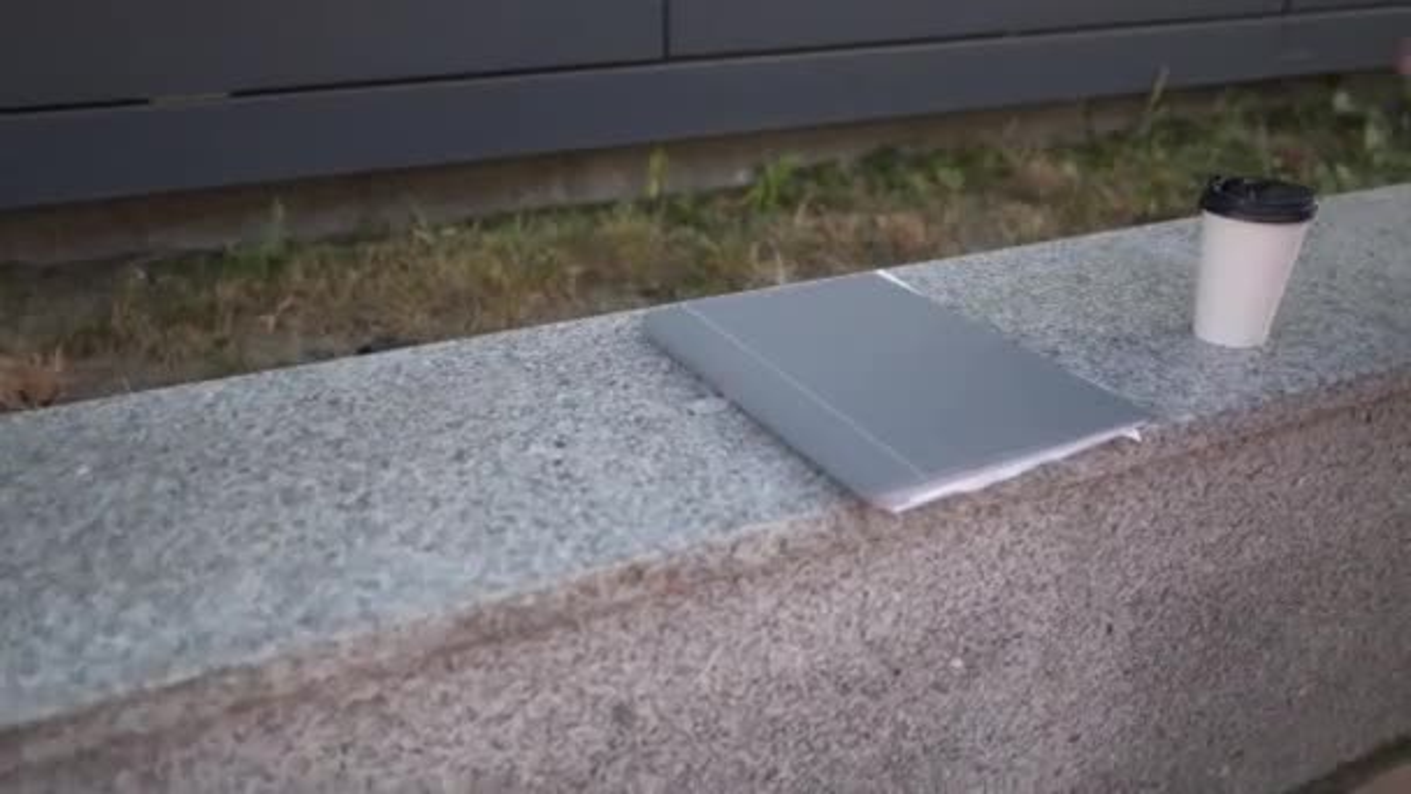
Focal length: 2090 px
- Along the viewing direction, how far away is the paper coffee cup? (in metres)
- 1.57 m.
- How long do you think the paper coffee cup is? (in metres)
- 0.13 m.
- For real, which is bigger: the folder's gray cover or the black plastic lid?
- The folder's gray cover.
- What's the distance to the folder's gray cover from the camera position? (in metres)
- 1.50 m.
